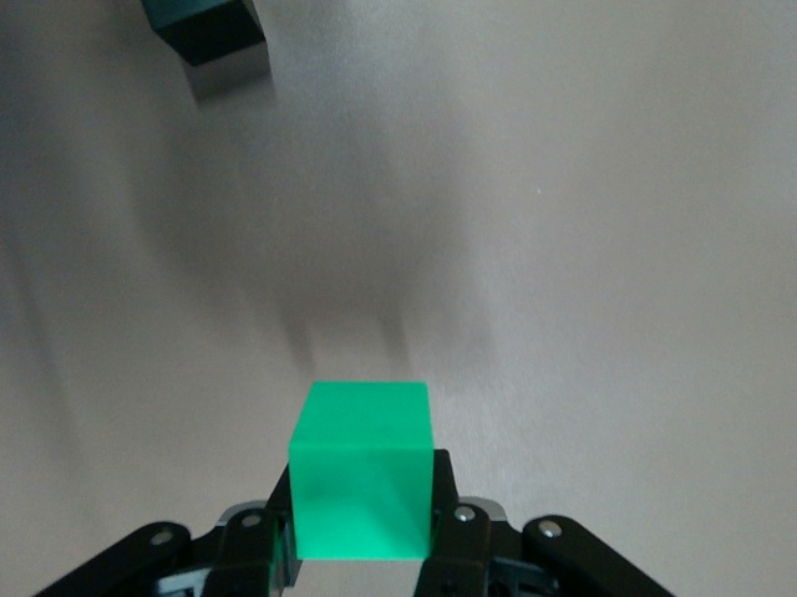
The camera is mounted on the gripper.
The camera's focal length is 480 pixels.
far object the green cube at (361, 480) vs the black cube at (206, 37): the black cube
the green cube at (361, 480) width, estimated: 3.4cm
